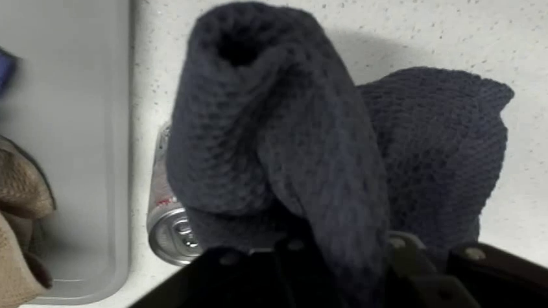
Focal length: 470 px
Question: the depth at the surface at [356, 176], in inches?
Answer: Approximately 5 inches.

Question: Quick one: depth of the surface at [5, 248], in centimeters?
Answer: I'd say 34 centimeters.

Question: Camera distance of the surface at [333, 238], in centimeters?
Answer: Somewhere near 12 centimeters.

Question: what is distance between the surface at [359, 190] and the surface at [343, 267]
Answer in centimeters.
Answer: I get 2 centimeters.

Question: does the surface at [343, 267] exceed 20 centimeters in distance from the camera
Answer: No.

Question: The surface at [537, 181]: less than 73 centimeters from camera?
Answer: Yes.

